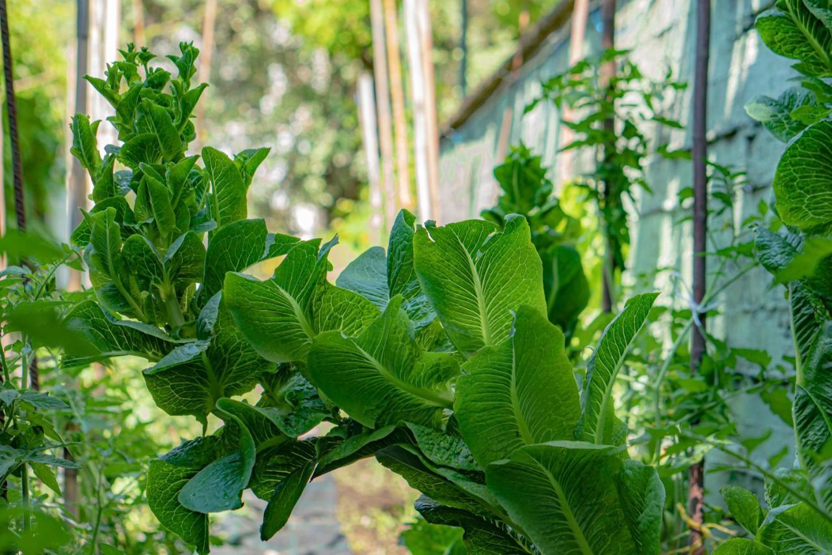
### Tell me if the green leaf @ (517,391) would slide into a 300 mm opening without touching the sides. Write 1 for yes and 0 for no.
1

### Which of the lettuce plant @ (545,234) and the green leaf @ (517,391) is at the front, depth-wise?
The green leaf, I think.

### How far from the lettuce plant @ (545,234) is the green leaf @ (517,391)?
It comes to 49.5 in.

